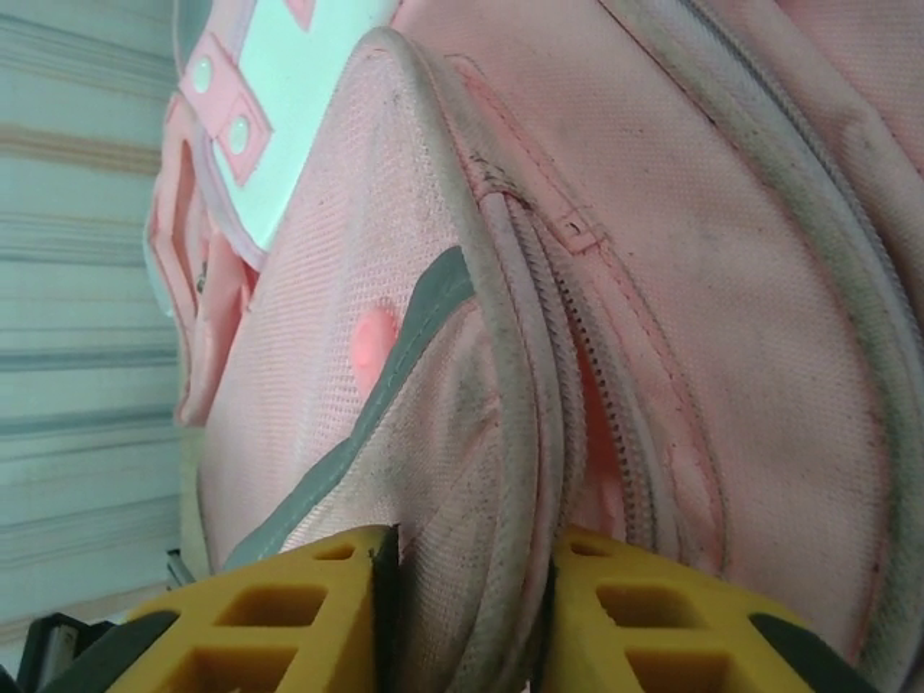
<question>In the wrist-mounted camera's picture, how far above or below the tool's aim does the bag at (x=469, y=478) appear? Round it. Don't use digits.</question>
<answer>up by two centimetres</answer>
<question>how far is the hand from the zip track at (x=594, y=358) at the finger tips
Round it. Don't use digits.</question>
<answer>four centimetres</answer>
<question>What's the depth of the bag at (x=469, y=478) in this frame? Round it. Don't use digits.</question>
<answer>eight centimetres</answer>
